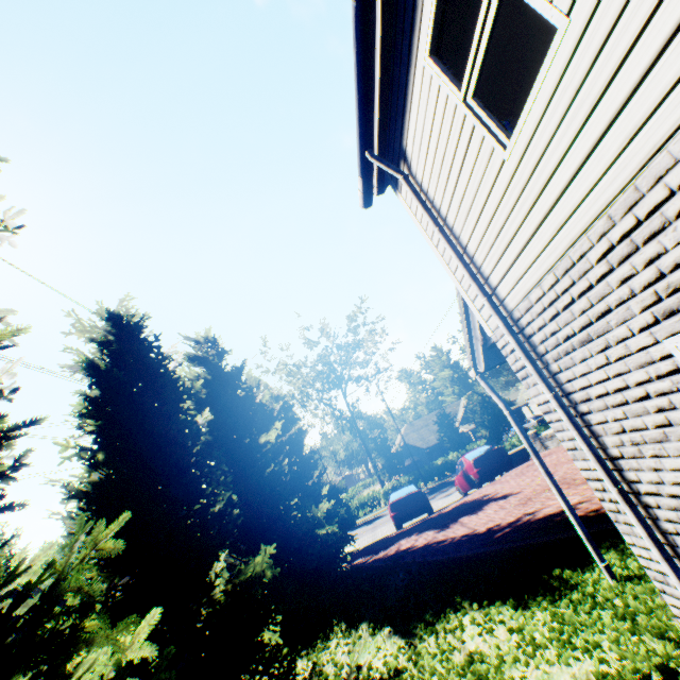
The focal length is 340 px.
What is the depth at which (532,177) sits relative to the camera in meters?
2.88

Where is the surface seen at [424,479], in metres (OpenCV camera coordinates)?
(9.30, 15.38, 37.44)

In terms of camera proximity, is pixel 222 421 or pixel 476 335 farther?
pixel 222 421

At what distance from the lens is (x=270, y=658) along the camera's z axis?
6168 mm

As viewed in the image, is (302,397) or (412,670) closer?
(412,670)

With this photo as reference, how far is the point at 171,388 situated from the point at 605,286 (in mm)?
8054

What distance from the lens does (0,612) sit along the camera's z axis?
2.08 meters

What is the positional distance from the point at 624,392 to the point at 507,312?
145cm

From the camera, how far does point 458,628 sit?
18.0 ft

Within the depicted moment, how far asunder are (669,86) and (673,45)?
0.18 meters

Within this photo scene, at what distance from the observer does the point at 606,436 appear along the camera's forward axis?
131 inches

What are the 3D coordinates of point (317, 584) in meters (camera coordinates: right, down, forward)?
(-0.72, 7.74, 10.75)

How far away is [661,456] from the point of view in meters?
2.81

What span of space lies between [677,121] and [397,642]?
7884 mm

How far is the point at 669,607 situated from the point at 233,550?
37.6ft

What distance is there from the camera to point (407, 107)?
426 centimetres

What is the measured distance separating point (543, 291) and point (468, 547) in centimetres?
691

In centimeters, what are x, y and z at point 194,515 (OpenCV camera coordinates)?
(-302, 367, 709)

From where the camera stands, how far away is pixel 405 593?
7207 mm

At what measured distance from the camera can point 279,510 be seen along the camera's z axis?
1177cm

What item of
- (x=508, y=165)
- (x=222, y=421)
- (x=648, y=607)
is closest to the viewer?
(x=508, y=165)

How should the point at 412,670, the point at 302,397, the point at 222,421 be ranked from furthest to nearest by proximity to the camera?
1. the point at 302,397
2. the point at 222,421
3. the point at 412,670

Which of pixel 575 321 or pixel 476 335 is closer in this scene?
pixel 575 321
